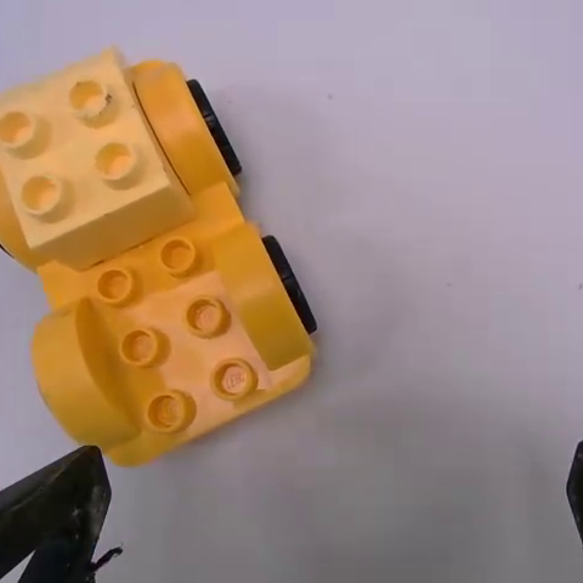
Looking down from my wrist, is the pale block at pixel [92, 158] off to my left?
Yes
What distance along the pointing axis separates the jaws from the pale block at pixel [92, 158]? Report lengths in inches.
The pale block at pixel [92, 158] lies ahead of the gripper tips, along the gripper axis, by 1.1 inches.
